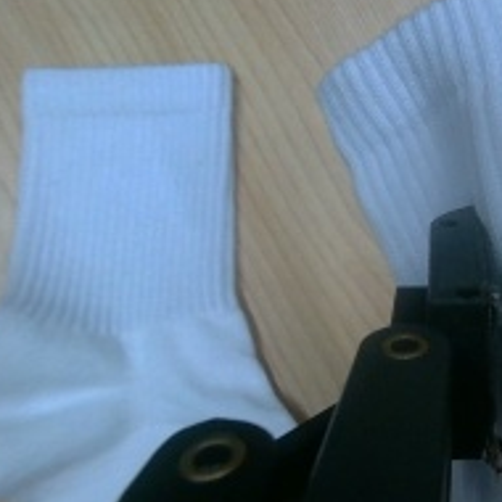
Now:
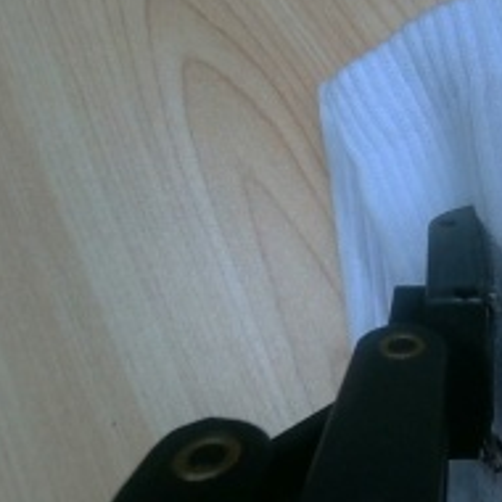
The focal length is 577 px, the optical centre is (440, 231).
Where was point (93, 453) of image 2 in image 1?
out of view
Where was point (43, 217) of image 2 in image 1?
out of view
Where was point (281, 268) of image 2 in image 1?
out of view
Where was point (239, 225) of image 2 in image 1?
out of view
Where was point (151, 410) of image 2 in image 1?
out of view
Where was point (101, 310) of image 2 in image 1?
out of view
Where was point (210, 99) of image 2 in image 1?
out of view
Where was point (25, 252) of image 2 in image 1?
out of view
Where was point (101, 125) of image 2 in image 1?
out of view
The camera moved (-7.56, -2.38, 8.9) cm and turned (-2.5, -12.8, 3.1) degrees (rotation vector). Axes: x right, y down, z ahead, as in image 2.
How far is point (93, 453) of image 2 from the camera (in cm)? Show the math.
In image 1: out of view, so can't triangulate
Estimated depth ≈ 13.2 cm
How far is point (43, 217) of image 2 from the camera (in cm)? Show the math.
In image 1: out of view, so can't triangulate
Estimated depth ≈ 14.7 cm
